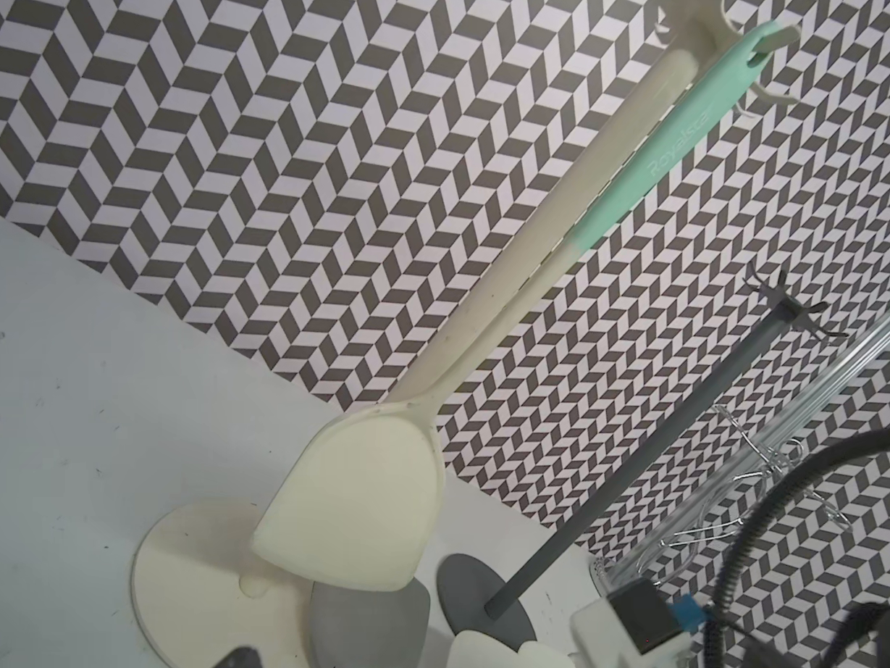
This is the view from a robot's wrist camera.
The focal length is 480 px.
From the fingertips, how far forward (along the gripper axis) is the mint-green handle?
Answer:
~0.179m
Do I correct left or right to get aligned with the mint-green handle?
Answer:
Right
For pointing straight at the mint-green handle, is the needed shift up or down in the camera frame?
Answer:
Up
